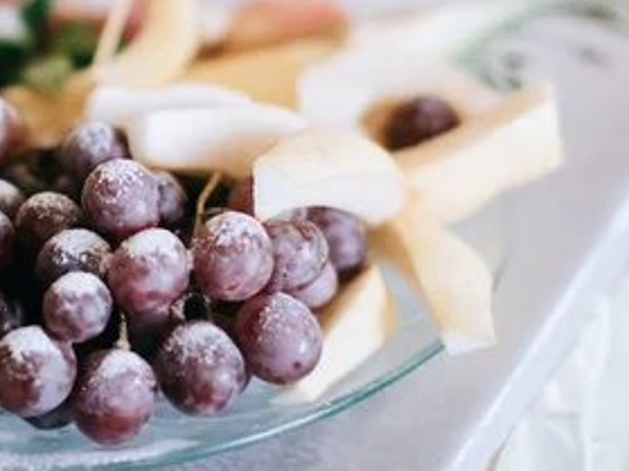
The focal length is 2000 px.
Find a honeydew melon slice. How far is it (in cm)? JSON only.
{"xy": [328, 176], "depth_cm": 53.2}
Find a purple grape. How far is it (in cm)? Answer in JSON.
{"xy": [278, 339], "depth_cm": 50.2}
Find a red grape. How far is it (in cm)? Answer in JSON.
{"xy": [113, 397], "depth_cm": 48.6}
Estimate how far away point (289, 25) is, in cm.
69.9
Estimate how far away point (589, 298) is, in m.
0.620
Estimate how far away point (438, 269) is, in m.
0.547
